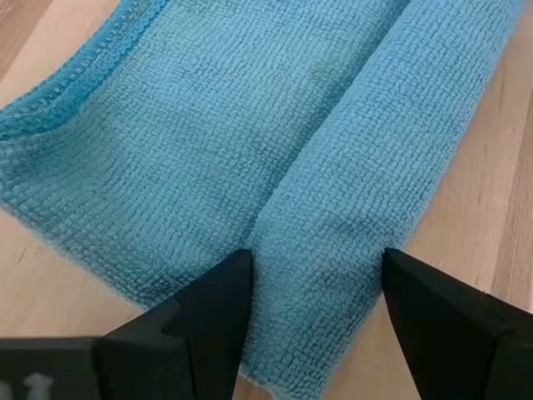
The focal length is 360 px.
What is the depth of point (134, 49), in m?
0.120
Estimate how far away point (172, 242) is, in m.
0.107
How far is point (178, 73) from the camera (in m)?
0.120
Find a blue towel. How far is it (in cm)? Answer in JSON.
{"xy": [247, 122], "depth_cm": 11.7}
